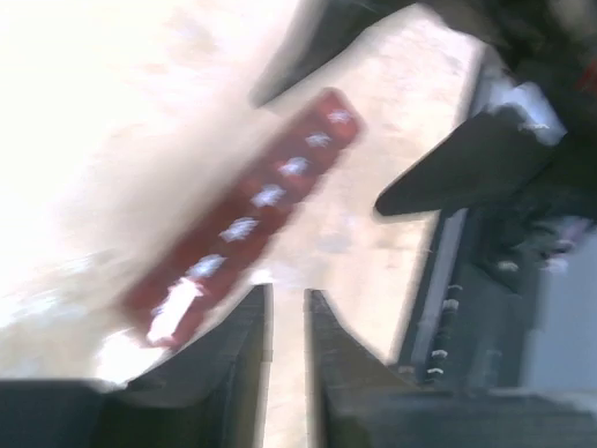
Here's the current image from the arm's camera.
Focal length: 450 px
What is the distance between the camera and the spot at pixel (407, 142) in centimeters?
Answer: 37.8
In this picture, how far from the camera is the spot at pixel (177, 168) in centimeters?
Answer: 26.0
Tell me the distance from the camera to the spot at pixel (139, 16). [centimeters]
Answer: 26.5
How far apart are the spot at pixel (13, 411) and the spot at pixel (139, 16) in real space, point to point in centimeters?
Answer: 27.8
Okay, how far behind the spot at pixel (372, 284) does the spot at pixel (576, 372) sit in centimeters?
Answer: 11.7
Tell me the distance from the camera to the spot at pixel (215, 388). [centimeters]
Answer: 6.9
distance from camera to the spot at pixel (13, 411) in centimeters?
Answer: 3.3
